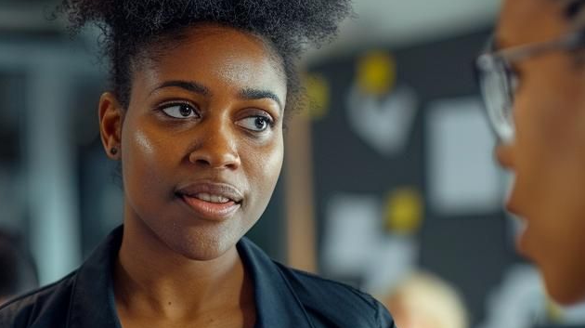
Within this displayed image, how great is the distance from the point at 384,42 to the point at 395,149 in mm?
439

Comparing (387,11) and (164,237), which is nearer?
(164,237)

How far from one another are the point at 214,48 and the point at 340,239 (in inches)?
141

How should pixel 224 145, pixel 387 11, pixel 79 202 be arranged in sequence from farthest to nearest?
pixel 79 202 → pixel 387 11 → pixel 224 145

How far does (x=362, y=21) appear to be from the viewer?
17.3 ft

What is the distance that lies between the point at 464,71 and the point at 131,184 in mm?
3156

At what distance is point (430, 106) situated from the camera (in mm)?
4885

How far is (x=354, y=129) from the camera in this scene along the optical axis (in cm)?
525

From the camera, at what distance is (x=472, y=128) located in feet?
15.4

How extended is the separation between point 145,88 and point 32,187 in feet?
20.4

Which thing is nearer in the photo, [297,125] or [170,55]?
[170,55]

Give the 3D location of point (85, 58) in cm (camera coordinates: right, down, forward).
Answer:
(-127, -65, 782)

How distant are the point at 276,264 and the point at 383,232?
324cm

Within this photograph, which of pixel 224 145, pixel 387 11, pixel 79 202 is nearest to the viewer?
pixel 224 145

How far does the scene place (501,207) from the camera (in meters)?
4.54

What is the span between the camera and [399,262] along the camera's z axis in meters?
5.00

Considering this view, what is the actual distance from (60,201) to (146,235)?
6.22m

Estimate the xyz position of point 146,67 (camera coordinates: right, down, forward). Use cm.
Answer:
(-20, -13, 178)

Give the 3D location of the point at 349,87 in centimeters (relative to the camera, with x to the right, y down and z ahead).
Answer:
(23, -31, 530)

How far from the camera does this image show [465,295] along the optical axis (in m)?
4.68

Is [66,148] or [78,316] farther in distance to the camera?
[66,148]

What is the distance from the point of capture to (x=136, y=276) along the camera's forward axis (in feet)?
5.84

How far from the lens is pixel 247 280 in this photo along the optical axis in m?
1.80
